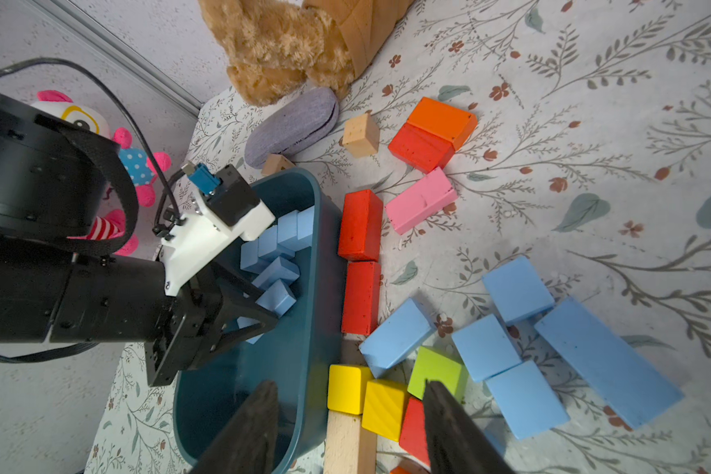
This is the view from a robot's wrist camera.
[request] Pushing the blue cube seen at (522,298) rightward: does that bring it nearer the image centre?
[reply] no
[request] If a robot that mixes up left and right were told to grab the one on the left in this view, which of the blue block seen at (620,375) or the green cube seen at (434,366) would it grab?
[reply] the blue block
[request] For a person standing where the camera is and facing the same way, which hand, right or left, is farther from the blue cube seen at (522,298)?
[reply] left
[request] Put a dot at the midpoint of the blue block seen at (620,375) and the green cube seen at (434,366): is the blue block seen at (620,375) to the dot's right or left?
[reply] right
